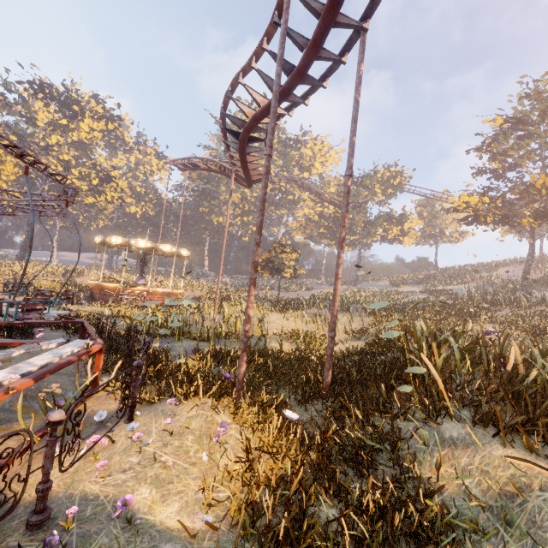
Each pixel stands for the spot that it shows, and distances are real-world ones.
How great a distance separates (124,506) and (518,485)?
4318 mm

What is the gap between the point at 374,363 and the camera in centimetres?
751

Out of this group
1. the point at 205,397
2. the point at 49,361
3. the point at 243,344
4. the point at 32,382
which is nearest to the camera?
the point at 32,382

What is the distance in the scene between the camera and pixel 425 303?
79.7 feet

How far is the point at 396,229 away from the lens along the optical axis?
136 ft

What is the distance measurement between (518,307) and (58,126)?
2258 inches

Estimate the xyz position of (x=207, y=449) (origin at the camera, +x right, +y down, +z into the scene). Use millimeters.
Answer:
(-1039, 2754, 4289)

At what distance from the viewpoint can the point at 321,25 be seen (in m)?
6.47

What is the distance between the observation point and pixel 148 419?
4.86m

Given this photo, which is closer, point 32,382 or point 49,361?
point 32,382

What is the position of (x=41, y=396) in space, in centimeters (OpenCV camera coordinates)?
(-483, 253, 569)

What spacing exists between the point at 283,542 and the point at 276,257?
97.7 ft

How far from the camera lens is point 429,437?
388cm

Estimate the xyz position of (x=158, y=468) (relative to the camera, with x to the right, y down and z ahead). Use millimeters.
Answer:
(-1609, 2722, 3828)

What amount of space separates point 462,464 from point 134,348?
7.95 meters

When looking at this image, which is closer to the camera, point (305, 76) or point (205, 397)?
point (205, 397)

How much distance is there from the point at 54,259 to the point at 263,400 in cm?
7743

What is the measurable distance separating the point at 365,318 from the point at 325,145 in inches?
2130

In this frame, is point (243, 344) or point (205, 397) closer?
point (205, 397)

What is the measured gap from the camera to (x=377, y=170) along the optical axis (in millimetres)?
43906

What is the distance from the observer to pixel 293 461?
13.1 feet

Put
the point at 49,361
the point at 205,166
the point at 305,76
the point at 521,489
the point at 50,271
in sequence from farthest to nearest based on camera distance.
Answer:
the point at 50,271, the point at 205,166, the point at 305,76, the point at 49,361, the point at 521,489

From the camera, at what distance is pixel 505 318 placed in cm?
1623
